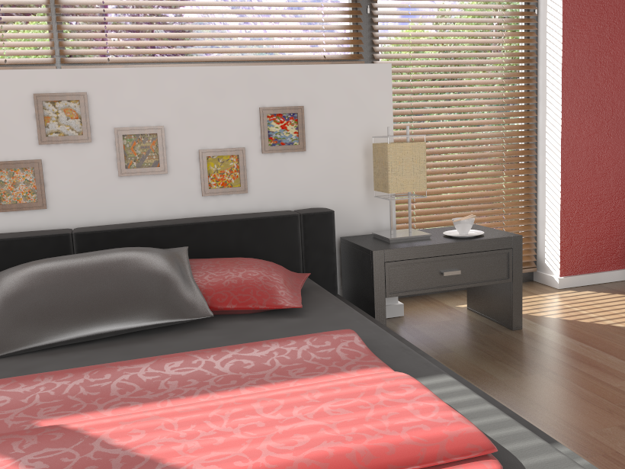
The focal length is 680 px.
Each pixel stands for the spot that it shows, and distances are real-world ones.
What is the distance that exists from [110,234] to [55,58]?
89 centimetres

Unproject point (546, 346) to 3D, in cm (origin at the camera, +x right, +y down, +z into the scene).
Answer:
(96, 46, 275)

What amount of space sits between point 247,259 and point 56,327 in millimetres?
721

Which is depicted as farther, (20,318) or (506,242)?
(506,242)

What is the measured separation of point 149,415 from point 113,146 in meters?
1.67

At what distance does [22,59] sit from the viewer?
9.60 feet

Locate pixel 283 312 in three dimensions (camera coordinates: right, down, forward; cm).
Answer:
(-10, 26, 230)

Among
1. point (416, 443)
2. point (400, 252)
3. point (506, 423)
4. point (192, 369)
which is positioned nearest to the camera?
point (416, 443)

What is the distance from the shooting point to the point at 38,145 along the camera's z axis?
272cm

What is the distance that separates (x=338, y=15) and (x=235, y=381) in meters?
2.28

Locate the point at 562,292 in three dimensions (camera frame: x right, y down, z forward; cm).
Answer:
(133, 31, 358)

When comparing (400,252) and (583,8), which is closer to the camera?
(400,252)

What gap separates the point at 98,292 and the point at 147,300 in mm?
149

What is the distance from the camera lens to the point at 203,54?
319 cm

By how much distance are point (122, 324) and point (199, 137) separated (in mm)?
1083

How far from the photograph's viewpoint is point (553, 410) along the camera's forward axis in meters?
2.14

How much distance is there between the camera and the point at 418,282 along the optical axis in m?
2.81

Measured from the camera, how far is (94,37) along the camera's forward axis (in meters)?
2.97

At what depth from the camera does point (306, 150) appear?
3047 mm

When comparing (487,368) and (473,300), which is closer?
(487,368)

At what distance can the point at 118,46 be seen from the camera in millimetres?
3075

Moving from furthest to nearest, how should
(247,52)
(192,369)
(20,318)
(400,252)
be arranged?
(247,52) → (400,252) → (20,318) → (192,369)

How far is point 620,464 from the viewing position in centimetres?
180
